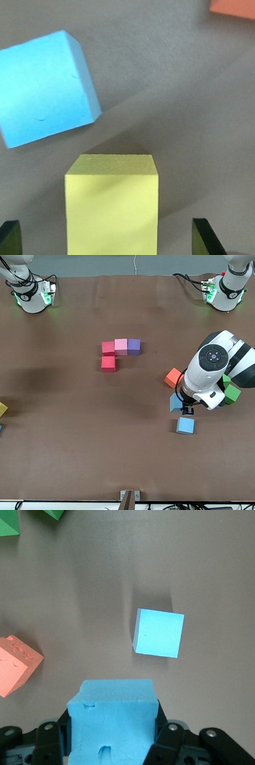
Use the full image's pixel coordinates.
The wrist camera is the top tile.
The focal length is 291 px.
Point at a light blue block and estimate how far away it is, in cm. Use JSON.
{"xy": [38, 88], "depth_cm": 18.3}
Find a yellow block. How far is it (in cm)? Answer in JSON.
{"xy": [110, 208], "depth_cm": 18.9}
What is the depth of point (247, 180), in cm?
24.6
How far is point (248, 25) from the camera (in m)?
0.232
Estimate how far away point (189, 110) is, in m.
0.240
